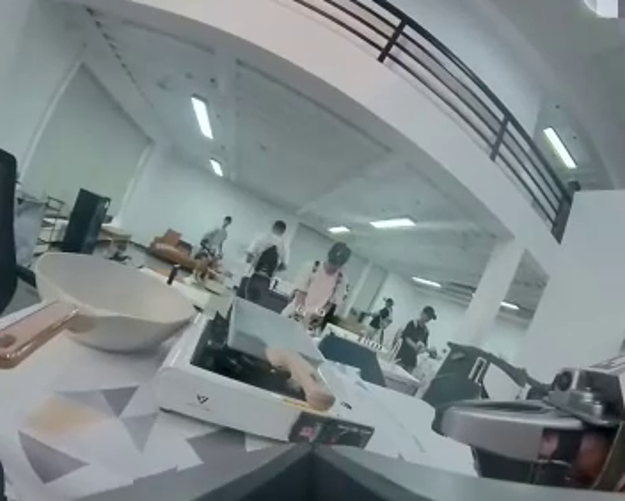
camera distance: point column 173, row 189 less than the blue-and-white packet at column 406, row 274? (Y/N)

Can't see any blue-and-white packet

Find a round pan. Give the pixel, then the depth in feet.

column 114, row 301, 1.7 feet

